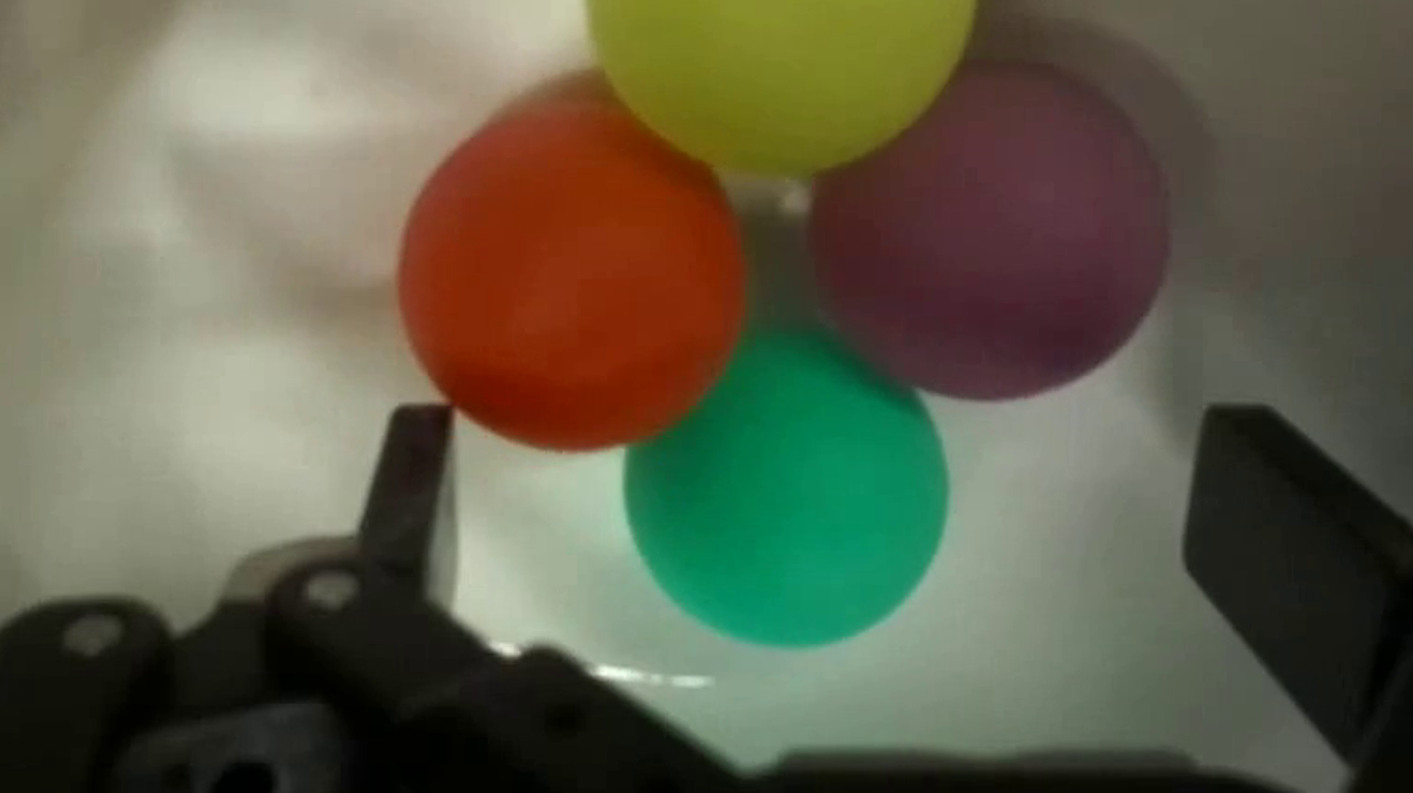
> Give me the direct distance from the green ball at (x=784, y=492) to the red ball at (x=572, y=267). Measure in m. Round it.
It's about 0.04 meters.
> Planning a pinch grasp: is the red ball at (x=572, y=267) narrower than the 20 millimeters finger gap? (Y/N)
N
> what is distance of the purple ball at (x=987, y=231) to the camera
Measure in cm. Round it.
The camera is 15 centimeters from the purple ball at (x=987, y=231).
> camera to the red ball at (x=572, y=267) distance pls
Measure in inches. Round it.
Maybe 6 inches.
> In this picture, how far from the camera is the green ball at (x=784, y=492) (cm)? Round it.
Roughly 16 centimeters from the viewpoint.
